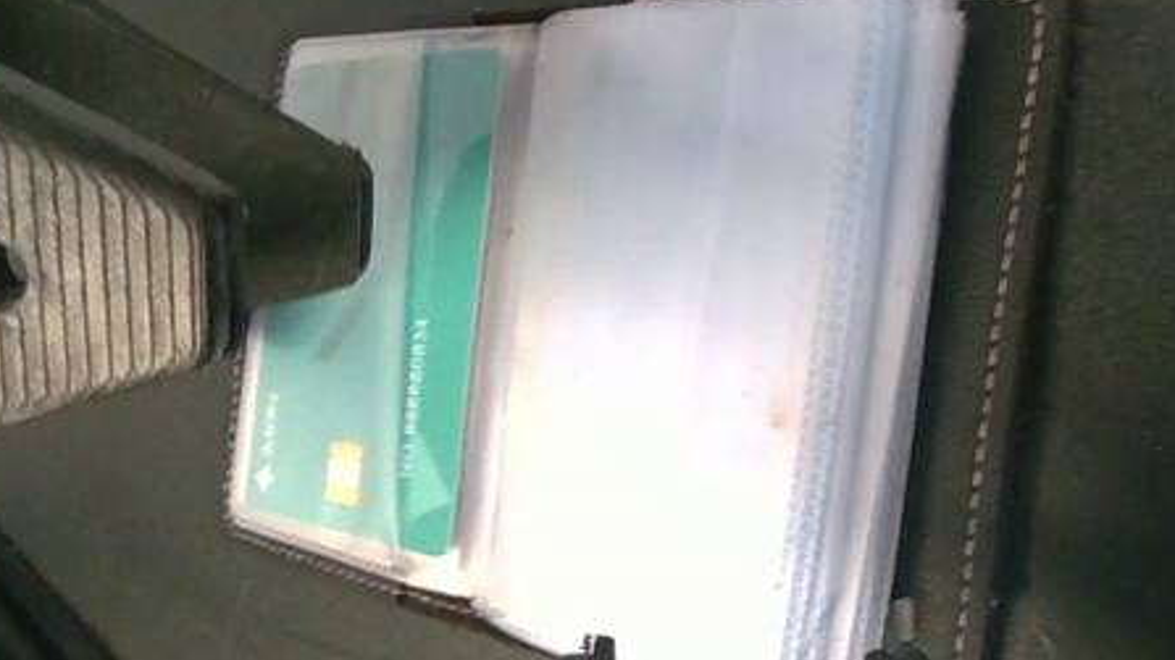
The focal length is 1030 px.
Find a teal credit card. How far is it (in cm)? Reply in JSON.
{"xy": [356, 377], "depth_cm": 18.0}
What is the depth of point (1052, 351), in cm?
12.6
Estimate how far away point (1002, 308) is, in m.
0.130
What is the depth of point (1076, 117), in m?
0.126
